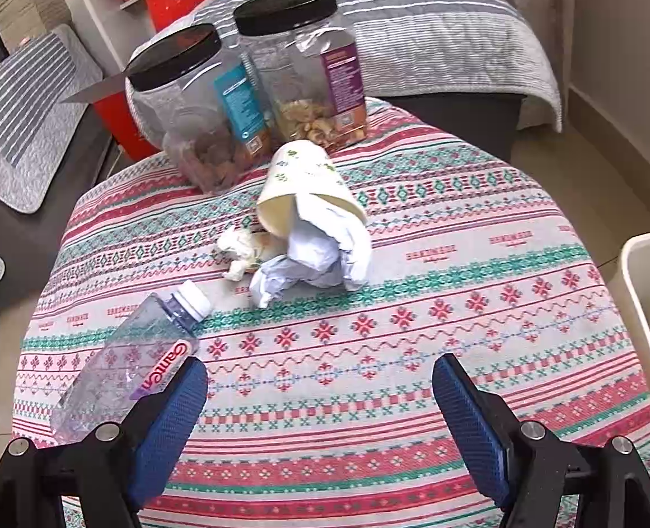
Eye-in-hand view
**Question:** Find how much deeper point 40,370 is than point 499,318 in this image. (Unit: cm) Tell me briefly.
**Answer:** 5.1 centimeters more distance.

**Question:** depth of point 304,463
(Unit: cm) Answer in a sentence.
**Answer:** Point 304,463 sits about 20.0 centimeters away.

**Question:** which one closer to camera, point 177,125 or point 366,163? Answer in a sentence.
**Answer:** That's point 177,125.

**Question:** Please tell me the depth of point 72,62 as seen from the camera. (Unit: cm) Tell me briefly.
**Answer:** Looks like 72.3 centimeters.

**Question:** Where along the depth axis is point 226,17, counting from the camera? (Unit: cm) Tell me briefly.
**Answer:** About 36.6 centimeters.

